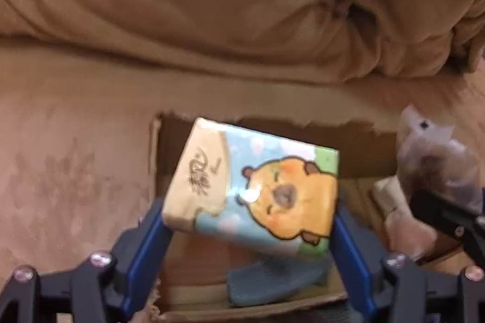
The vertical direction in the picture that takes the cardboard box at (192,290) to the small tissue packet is up.
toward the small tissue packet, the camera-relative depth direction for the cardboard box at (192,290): closer
